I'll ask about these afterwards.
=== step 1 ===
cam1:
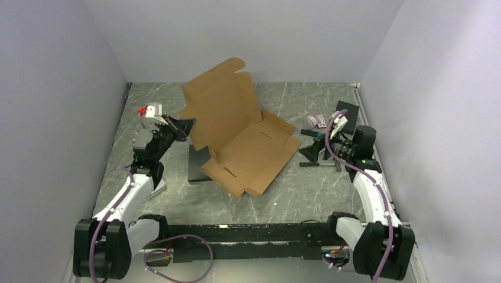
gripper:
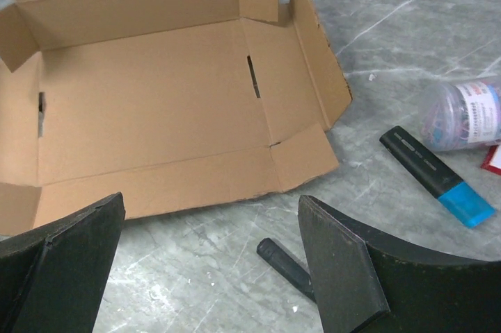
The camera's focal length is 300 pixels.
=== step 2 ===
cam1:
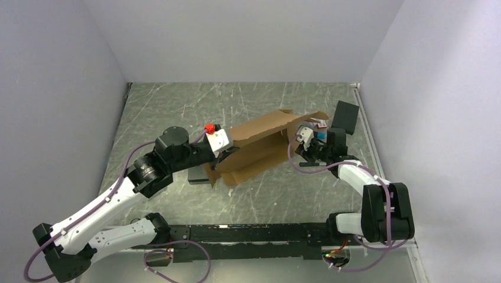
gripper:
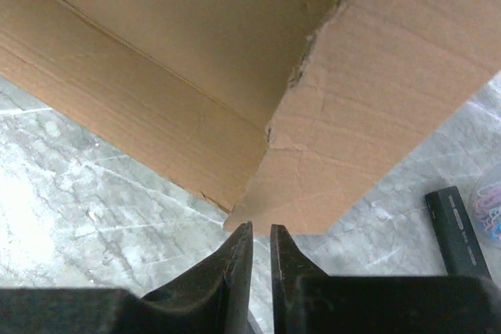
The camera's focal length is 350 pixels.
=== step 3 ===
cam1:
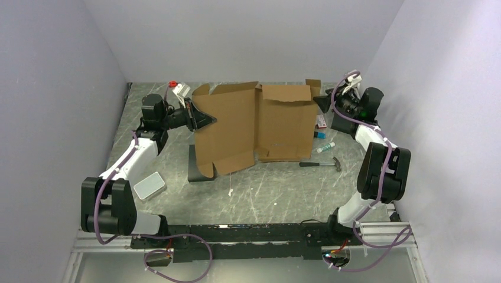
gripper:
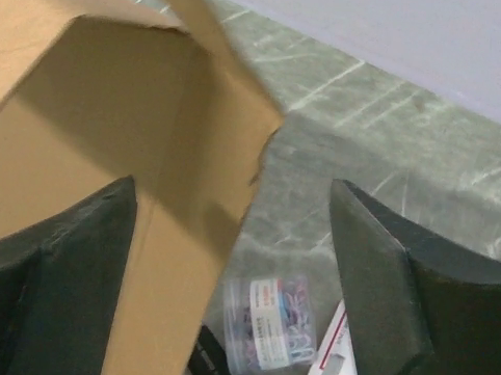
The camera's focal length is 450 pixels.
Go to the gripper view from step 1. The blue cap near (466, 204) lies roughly nine inches from the fingertips.
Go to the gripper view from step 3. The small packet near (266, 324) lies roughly six inches from the fingertips.
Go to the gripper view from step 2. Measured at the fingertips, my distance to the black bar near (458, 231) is six inches.
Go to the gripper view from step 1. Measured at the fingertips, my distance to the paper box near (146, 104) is nine inches.
